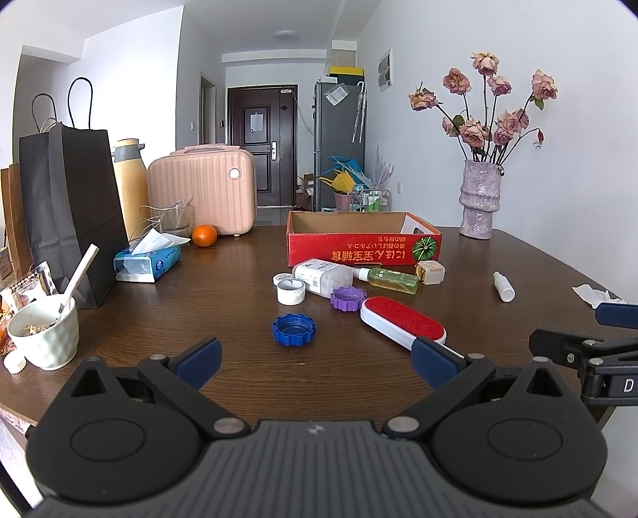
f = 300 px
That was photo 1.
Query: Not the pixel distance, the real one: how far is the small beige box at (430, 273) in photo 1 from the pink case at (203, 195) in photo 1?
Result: About 23.3 inches.
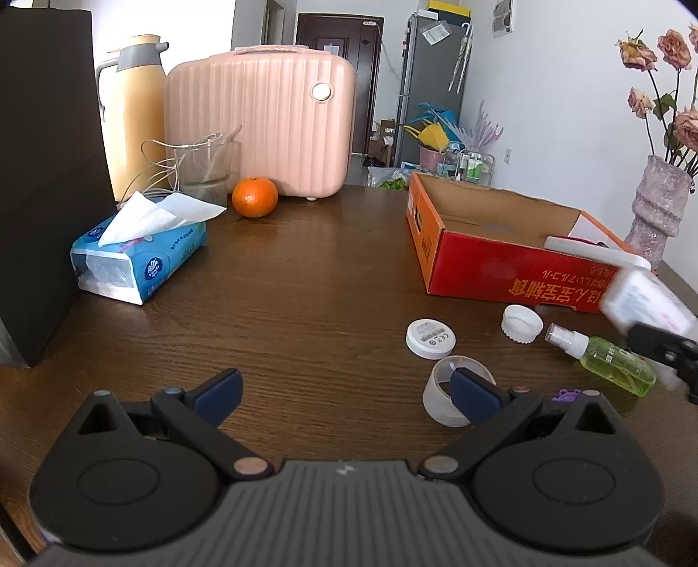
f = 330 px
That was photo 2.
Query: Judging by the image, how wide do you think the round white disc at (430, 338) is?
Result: 1.6 inches or so.
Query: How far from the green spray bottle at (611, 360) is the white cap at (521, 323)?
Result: Around 3.9 inches.
